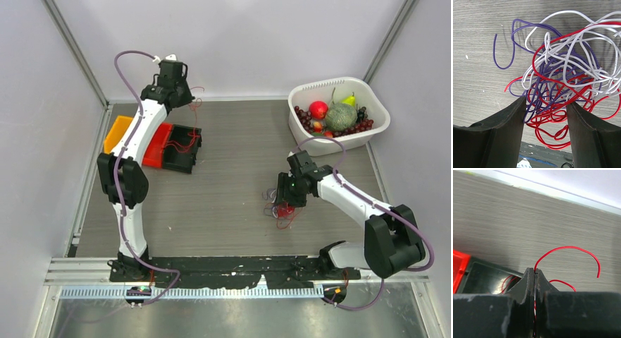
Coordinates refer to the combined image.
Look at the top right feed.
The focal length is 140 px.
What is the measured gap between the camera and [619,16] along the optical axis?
11.1 centimetres

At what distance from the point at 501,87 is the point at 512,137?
5.19 inches

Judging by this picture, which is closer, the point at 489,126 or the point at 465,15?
the point at 489,126

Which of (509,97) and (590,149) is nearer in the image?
(590,149)

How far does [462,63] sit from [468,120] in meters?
0.16

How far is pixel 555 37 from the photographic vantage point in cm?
13.5

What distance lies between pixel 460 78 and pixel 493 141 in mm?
209

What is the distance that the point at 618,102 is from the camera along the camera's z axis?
161 mm

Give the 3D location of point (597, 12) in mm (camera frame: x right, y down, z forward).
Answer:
(54, -64, 117)

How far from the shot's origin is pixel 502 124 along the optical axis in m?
0.08

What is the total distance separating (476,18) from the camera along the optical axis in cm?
16.3

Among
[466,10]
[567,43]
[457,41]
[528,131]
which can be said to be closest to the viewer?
[567,43]

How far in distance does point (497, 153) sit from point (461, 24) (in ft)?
0.55

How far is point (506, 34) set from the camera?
161 mm

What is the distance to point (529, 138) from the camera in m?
0.28

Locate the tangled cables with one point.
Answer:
[576, 69]

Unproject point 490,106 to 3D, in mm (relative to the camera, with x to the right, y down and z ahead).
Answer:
(-84, 40, 256)

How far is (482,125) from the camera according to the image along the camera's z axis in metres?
0.07
